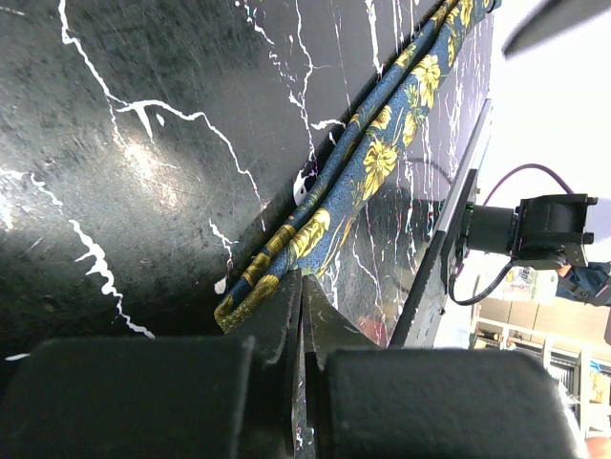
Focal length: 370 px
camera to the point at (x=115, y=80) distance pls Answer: 8.4 centimeters
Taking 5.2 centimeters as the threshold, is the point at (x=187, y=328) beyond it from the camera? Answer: yes
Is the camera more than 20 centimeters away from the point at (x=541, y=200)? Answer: yes
